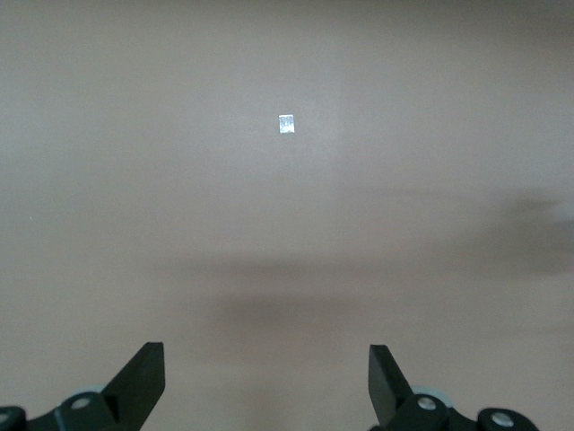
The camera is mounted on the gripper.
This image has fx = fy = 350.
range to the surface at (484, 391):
642 mm.
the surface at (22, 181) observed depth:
600 mm.
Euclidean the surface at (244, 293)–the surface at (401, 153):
366 mm.
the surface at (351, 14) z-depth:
563 mm.
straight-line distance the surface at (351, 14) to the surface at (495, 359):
659 mm.
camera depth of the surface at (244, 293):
622 mm.
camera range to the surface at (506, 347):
632 mm.
